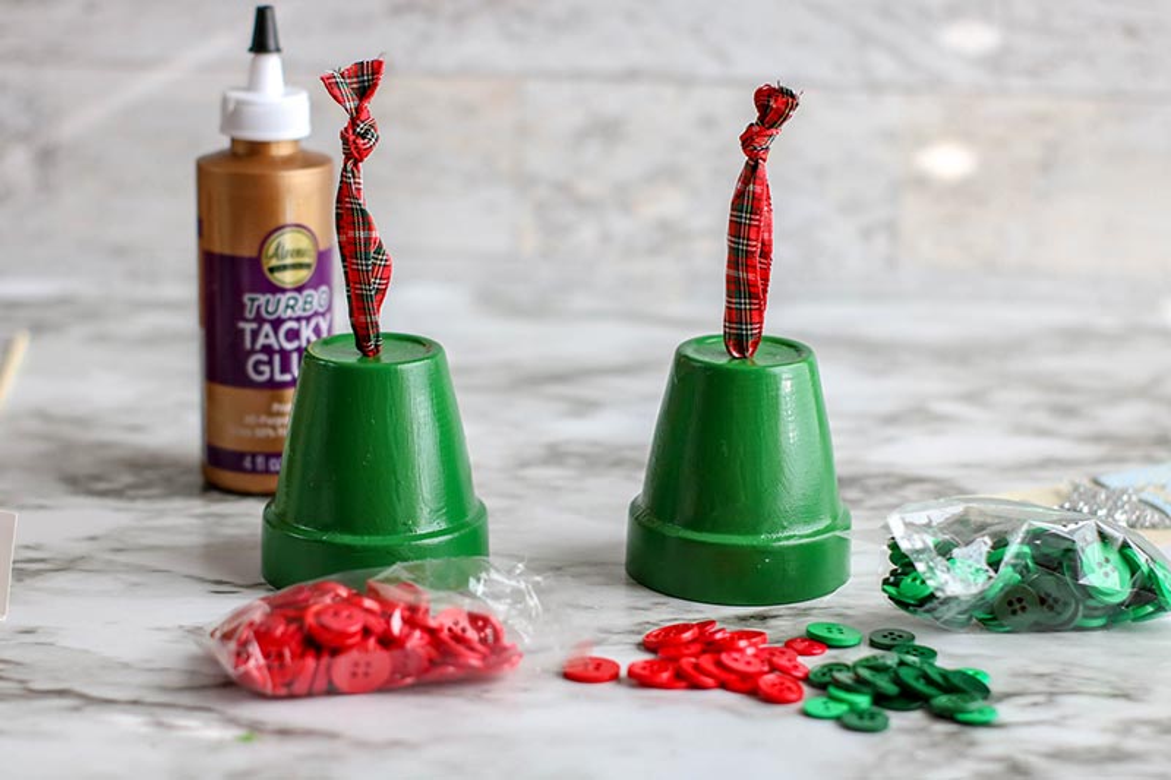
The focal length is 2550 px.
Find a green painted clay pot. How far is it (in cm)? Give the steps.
Pixel: (741, 482)
Opposite edges: (735, 602), (764, 338)
Size in pixels = √((764 - 735)² + (602 - 338)²) = 266 px
Real size ≈ 7.4 cm
Depth = focal length × real size / size in pixels = 2550 × 7.4 / 266 = 70.9 cm
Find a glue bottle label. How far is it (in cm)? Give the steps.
Pixel: (259, 341)
Opposite edges: (233, 470), (289, 224)
Size in pixels = √((289 - 233)² + (470 - 224)²) = 252 px
Real size ≈ 7.7 cm
Depth = focal length × real size / size in pixels = 2550 × 7.7 / 252 = 77.9 cm
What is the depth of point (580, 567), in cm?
74.4
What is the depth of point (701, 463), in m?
0.705
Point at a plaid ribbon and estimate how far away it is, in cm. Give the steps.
Pixel: (353, 205)
Opposite edges: (353, 65), (368, 354)
Size in pixels = √((368 - 353)² + (354 - 65)²) = 289 px
Real size ≈ 8.1 cm
Depth = focal length × real size / size in pixels = 2550 × 8.1 / 289 = 71.5 cm
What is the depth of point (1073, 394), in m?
0.938
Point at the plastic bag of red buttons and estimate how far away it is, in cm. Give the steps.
Pixel: (382, 628)
Opposite edges: (212, 654), (540, 608)
Size in pixels = √((540 - 212)² + (654 - 608)²) = 331 px
Real size ≈ 8.5 cm
Depth = focal length × real size / size in pixels = 2550 × 8.5 / 331 = 65.5 cm
